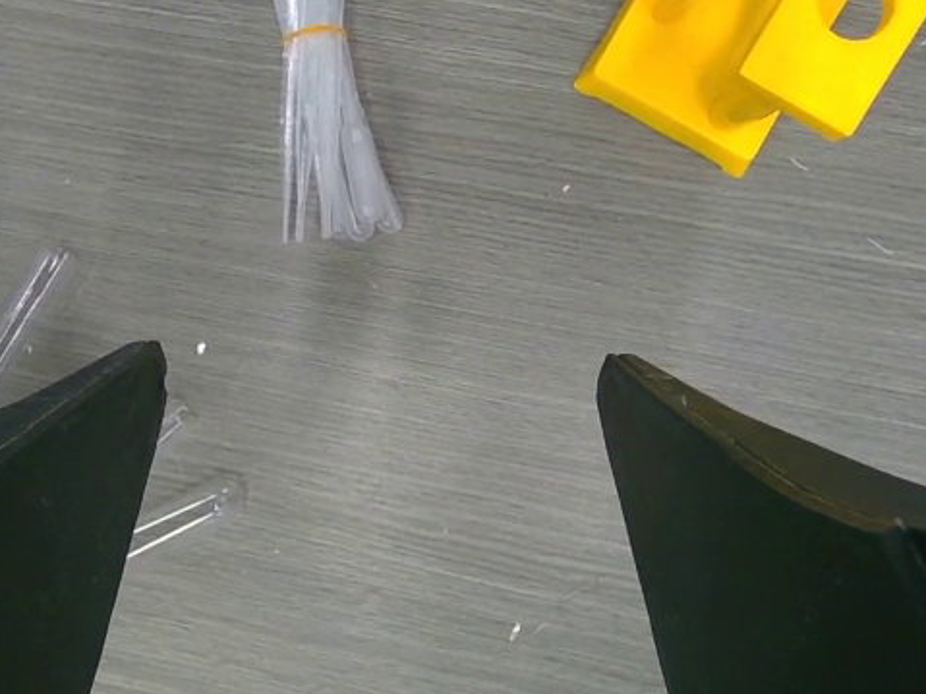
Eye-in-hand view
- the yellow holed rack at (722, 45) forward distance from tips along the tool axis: 17.9 cm
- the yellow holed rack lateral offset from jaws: 13.2 cm to the right
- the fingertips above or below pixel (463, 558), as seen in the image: above
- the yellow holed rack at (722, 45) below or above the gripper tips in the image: above
